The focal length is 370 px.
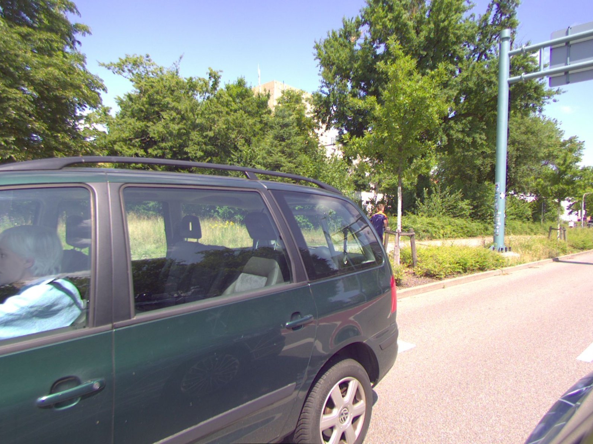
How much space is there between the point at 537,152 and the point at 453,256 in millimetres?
35422

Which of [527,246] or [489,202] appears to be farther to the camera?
[489,202]

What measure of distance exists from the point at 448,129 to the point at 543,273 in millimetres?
15481

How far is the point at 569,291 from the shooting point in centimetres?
818

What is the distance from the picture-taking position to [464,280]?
9.13m

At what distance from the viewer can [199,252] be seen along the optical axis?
3.31 meters

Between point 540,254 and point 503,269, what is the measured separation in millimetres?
3974

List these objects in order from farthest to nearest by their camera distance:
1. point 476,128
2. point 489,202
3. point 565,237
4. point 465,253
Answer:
point 489,202, point 476,128, point 565,237, point 465,253

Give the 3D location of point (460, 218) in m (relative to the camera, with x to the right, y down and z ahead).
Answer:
(10.40, -0.23, 24.22)

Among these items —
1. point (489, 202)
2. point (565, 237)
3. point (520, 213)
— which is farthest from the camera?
point (520, 213)

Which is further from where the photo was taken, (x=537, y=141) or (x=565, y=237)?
(x=537, y=141)

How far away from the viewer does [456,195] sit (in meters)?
24.7

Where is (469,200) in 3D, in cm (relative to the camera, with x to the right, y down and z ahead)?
(1204, -144, 2665)

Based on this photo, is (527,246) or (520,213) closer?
(527,246)

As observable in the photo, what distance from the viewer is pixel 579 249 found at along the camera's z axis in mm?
17675

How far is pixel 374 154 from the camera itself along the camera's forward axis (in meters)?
9.17

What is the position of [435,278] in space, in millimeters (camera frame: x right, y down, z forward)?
(3206, 1270, 8790)

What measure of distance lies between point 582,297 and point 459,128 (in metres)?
18.7

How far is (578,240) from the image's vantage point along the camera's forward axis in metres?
18.6

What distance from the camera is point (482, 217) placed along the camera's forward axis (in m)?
28.2

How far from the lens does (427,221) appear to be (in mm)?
21868

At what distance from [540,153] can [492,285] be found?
32.2m

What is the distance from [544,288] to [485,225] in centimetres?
1940
